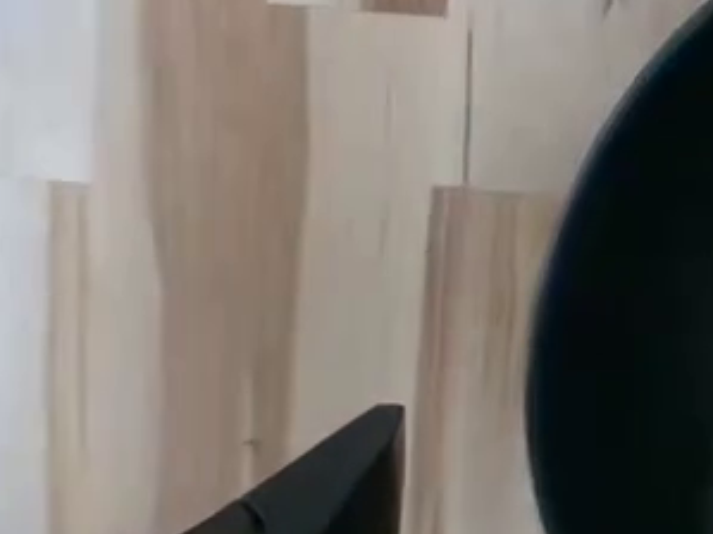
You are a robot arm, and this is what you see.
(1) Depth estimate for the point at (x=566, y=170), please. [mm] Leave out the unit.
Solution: 185
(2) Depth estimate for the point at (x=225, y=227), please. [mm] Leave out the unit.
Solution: 207
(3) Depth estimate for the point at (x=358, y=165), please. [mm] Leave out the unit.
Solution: 197
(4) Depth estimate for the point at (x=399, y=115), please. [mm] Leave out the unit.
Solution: 194
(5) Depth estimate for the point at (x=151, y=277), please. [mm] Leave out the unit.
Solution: 213
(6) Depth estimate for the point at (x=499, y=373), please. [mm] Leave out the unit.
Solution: 192
